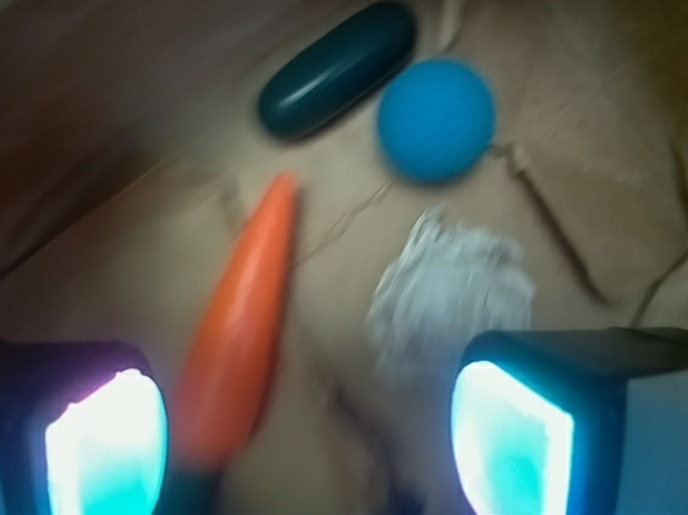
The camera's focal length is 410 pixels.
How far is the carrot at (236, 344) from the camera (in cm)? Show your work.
Actual size: about 10.1 cm
Opposite edges: (195, 468), (293, 176)
Size in the image = sqrt((293 - 195)^2 + (468 - 176)^2) = 308 px
Depth = focal length * actual size / size in the image = 410 * 10.1 / 308 = 13.4 cm
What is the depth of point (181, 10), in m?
0.128
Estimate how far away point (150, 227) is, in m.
0.150
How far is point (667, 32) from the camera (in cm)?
12.4
